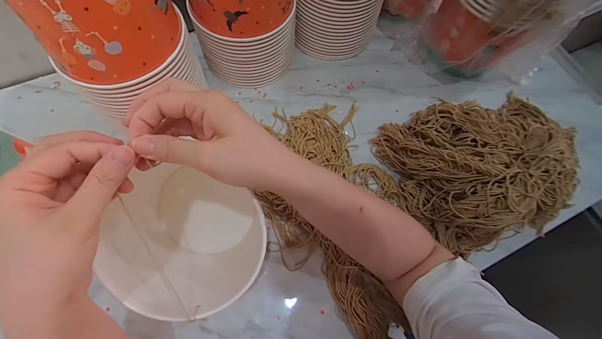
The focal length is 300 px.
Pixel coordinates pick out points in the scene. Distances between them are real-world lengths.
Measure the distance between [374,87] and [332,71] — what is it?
0.08m

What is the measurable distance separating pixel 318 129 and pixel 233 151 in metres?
0.29

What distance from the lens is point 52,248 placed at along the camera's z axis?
18.9 cm

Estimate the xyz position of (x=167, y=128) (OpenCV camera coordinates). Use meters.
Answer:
(-0.117, -0.035, 0.261)

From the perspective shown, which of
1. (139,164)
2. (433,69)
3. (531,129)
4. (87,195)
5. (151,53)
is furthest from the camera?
(433,69)

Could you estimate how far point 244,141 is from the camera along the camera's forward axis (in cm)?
22.7

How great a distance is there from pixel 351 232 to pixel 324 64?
0.36 meters

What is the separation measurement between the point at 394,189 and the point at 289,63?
0.942 feet

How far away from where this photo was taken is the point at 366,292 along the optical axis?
411mm

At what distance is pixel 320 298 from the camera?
1.351 feet

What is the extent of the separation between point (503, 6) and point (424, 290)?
0.38m

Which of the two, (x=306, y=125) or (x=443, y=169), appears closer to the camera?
(x=443, y=169)

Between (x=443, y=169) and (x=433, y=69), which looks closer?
(x=443, y=169)

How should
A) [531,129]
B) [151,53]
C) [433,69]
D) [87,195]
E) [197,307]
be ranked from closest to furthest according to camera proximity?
[87,195] < [197,307] < [151,53] < [531,129] < [433,69]

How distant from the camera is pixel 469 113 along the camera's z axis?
0.44m

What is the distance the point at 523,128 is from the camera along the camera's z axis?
1.369 feet

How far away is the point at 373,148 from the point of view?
0.49 m

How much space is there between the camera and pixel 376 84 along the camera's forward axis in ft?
1.79

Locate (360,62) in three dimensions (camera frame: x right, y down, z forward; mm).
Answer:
(112, -202, 560)

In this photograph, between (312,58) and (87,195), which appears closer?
(87,195)

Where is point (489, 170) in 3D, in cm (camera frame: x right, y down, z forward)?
(24.1, 0.2, 38.1)

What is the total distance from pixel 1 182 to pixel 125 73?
19.6 centimetres

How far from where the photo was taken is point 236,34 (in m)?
0.42
